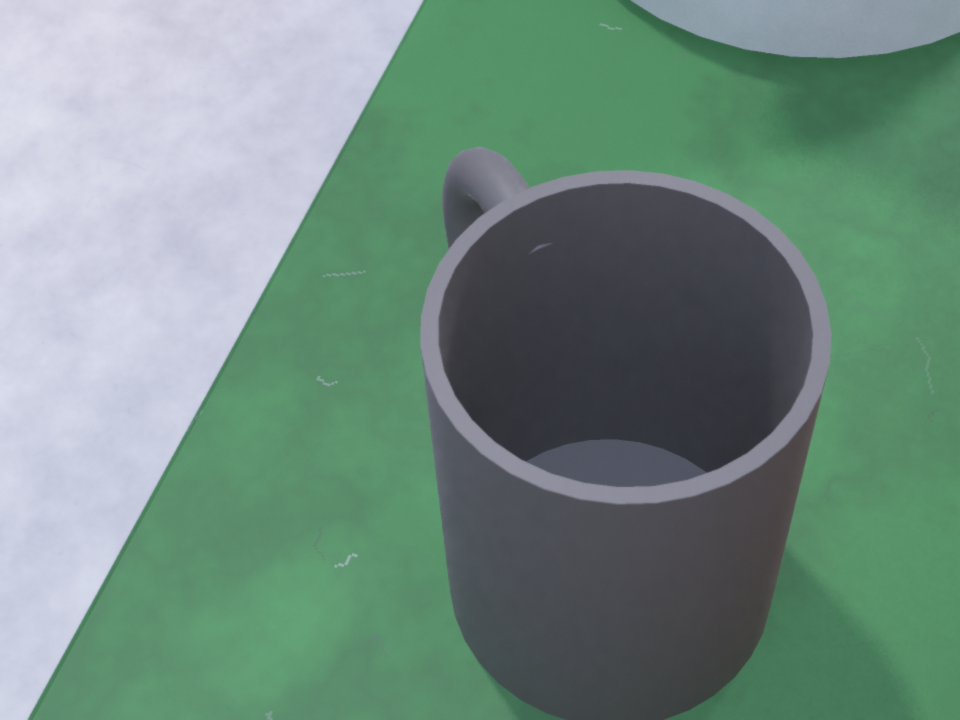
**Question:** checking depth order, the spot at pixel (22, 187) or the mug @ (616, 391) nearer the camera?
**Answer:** mug @ (616, 391)

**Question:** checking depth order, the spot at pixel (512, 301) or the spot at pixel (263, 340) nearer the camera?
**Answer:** spot at pixel (512, 301)

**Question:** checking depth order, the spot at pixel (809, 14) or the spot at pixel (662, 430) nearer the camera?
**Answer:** spot at pixel (662, 430)

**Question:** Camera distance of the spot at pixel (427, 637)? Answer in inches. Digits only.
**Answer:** 13.4

